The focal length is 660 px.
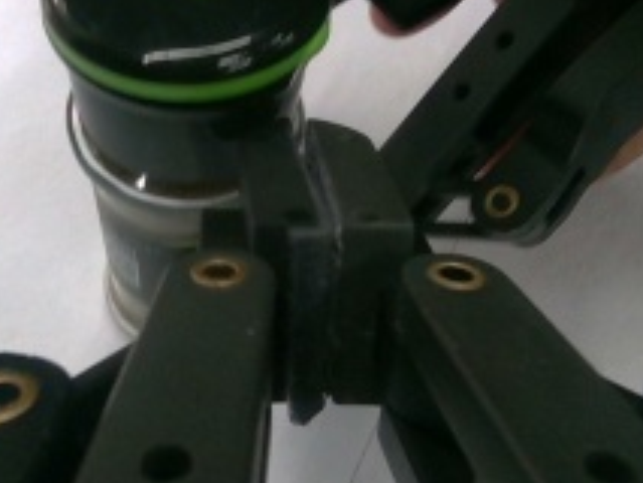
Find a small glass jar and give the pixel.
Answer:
(149,221)

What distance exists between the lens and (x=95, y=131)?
0.097 m

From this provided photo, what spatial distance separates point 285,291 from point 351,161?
0.084ft

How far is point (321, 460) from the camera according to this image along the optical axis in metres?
0.165

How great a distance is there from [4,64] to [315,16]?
15.9 centimetres

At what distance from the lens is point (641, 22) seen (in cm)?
9.8

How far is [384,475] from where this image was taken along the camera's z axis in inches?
6.54

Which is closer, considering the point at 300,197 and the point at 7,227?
the point at 300,197

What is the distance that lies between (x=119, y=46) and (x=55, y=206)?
11.7 centimetres

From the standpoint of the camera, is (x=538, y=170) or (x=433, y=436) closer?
(x=433, y=436)

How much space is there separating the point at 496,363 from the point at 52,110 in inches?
6.99

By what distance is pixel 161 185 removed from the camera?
0.103m

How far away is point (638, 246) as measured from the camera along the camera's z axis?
21.7 cm

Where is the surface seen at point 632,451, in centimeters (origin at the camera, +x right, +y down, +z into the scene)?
(2.6, 1.7, 5.7)

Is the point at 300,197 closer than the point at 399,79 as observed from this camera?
Yes

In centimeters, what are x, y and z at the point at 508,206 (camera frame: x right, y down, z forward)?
(2.9, -0.6, 10.7)

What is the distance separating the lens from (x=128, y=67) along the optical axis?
0.081 meters

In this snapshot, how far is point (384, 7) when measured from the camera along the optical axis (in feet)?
0.515
